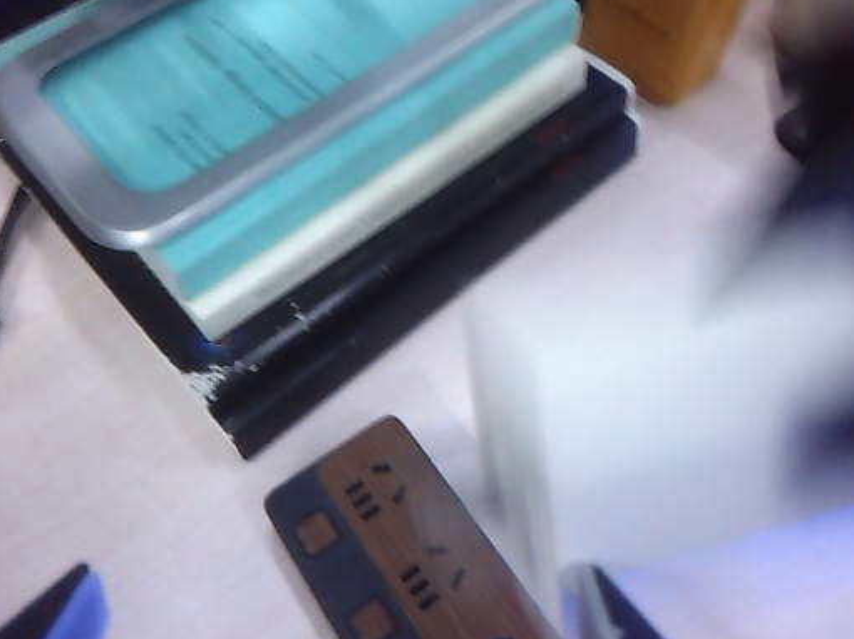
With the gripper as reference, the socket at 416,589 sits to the right.
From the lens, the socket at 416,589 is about 30.5 cm away.
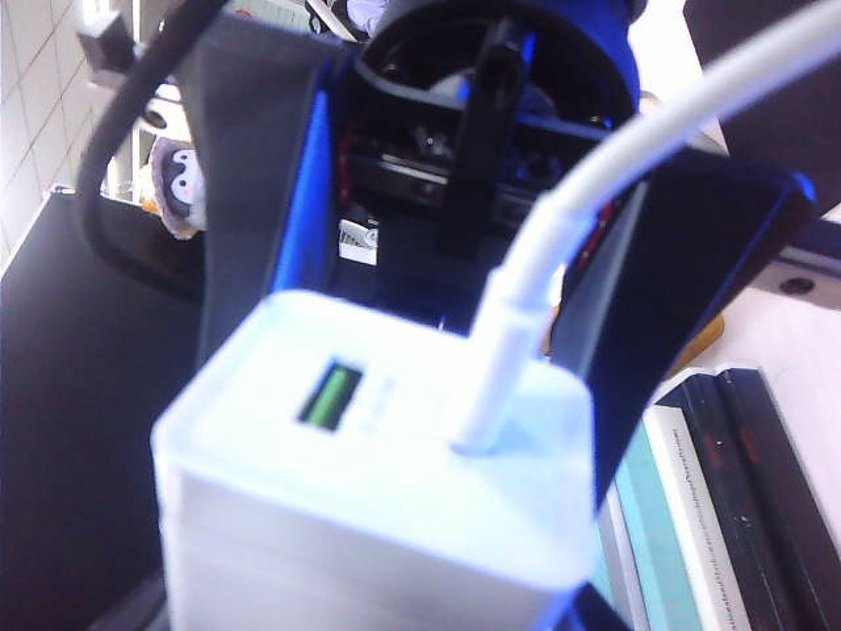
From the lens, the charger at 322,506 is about 5.7 cm away.
